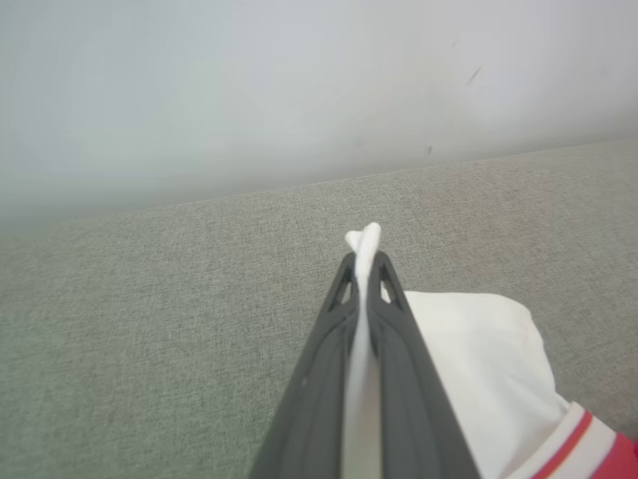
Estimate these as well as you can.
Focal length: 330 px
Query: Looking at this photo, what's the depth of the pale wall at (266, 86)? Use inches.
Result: The depth of the pale wall at (266, 86) is 12.1 inches.
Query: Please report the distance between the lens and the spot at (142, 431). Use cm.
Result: The depth of the spot at (142, 431) is 13.1 centimeters.
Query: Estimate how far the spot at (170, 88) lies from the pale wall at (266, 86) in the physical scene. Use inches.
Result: A straight line from the pale wall at (266, 86) to the spot at (170, 88) would be 3.2 inches long.
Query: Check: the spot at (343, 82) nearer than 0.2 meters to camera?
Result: No
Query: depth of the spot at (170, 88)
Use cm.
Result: In camera coordinates, the spot at (170, 88) has a depth of 29.4 centimeters.
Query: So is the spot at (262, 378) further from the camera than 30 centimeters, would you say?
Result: No
